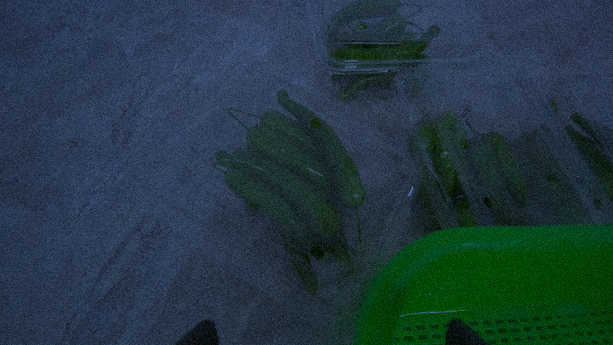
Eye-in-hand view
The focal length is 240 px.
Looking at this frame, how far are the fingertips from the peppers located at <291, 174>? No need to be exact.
11 centimeters

